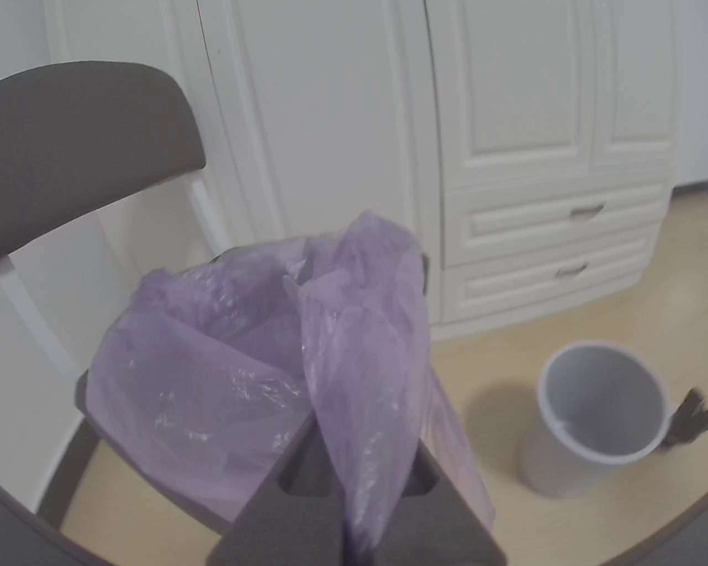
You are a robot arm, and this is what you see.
Is point column 492, row 378 more distant from the camera than 30 centimetres? True or false? True
How far away from the viewer does point column 277, row 189 sit? 53.8 centimetres
Out of point column 525, row 438 and point column 140, row 105, which is closer in? Point column 140, row 105
What depth does the camera see point column 594, row 257 at? 68.2 centimetres
What depth does the camera see point column 577, row 115 at? 46.0 centimetres
Tell me how far into the scene point column 151, row 212 sits, measured from the camera. 54.3 centimetres
Estimate the distance that separates point column 492, row 378 and point column 140, row 105. 92.2 centimetres
